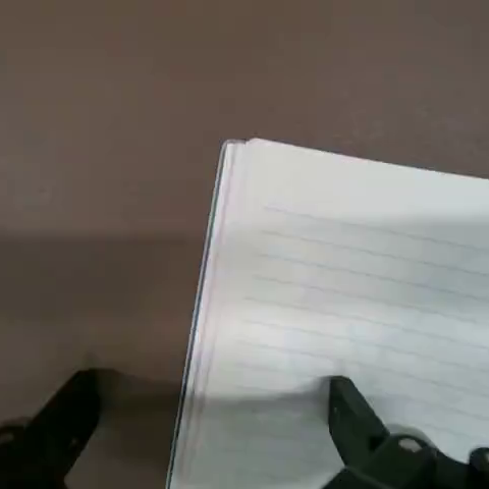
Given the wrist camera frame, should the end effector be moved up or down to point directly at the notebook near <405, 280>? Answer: It's up.
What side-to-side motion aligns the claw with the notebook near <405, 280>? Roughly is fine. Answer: Best guess: 66 millimetres right.
